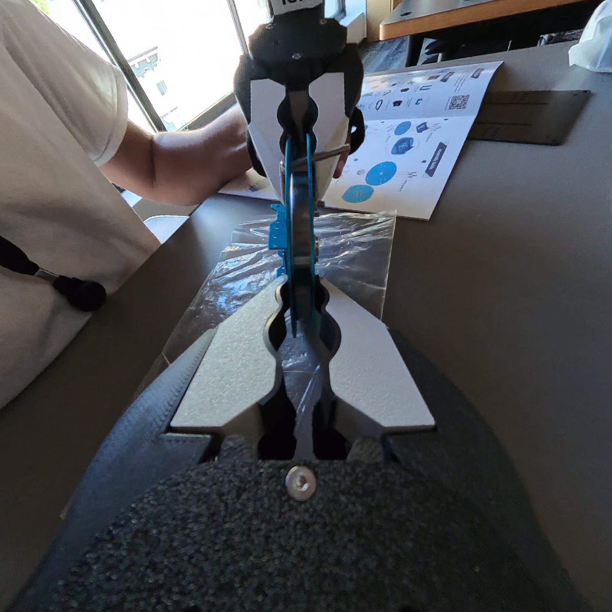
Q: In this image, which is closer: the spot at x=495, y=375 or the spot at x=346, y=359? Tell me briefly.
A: The spot at x=346, y=359, it seems.
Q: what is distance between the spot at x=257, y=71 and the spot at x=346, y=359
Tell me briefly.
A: Looks like 22.0 cm.
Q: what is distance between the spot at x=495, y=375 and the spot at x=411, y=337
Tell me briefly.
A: Close to 5.1 cm.
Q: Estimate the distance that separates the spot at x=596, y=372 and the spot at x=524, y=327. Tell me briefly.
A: Roughly 3.8 cm.
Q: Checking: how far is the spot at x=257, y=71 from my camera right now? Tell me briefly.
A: Around 18.7 cm.
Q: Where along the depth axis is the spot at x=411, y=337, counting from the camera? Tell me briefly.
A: Somewhere near 17.8 cm.
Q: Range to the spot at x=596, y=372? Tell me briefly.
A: Around 14.2 cm.
